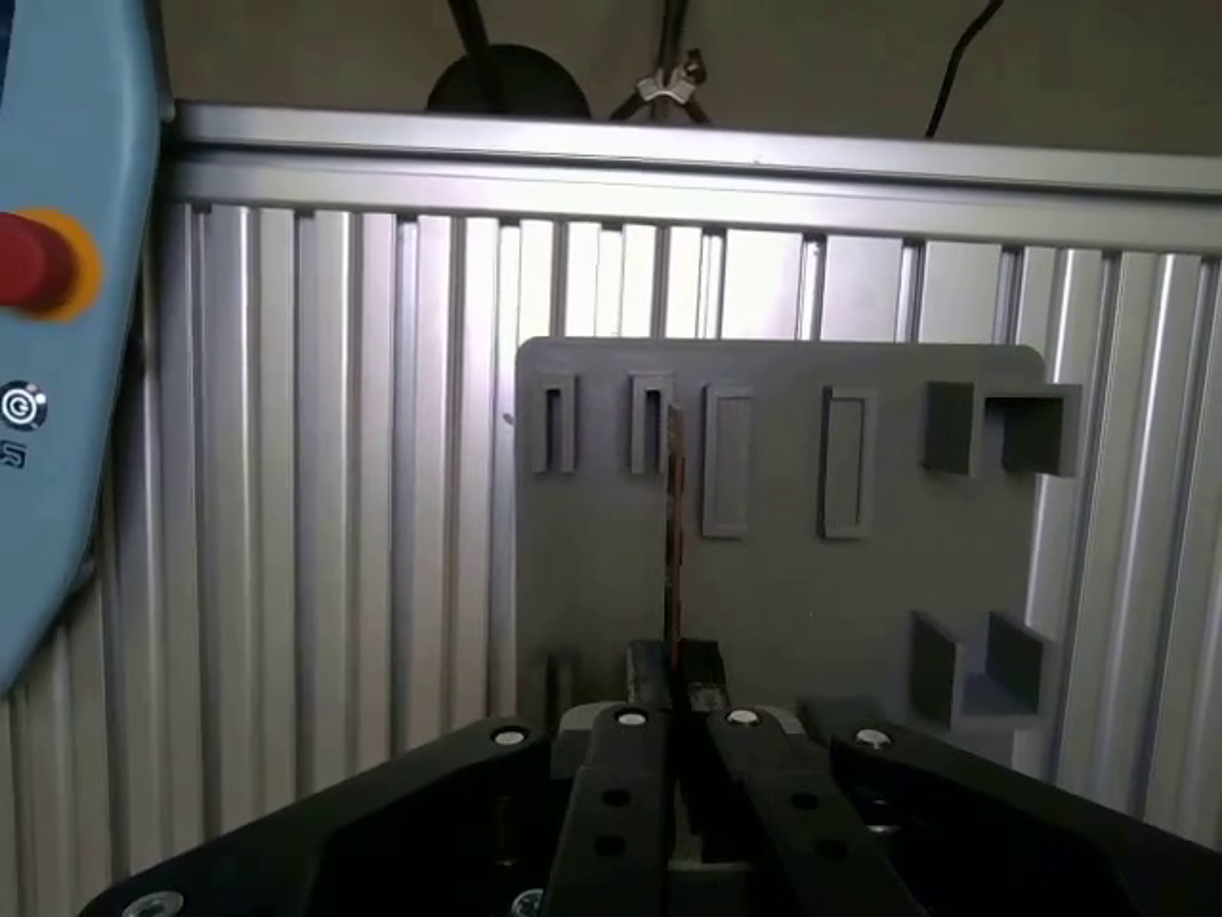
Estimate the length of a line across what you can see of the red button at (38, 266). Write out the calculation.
Real size ≈ 2.8 cm
Opposite edges: (38, 222), (38, 310)
Apparent size = 310 - 222 = 88 px
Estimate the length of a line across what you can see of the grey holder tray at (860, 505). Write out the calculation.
Real size ≈ 20.6 cm
Opposite edges: (518, 535), (1027, 552)
Apparent size = √((1027 - 518)² + (552 - 535)²) = 509 px
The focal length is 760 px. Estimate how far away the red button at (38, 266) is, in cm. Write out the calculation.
Distance from the camera = focal length · real size / apparent size = 760 · 2.8 / 88 = 24.2 cm
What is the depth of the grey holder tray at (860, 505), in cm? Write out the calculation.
Distance from the camera = focal length · real size / apparent size = 760 · 20.6 / 509 = 30.8 cm
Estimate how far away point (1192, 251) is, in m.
0.30
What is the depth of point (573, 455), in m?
0.29
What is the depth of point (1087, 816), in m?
0.09
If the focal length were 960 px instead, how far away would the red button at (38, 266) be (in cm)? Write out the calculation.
Distance from the camera = focal length · real size / apparent size = 960 · 2.8 / 88 = 30.5 cm
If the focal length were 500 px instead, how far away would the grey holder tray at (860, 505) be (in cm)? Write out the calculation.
Distance from the camera = focal length · real size / apparent size = 500 · 20.6 / 509 = 20.2 cm
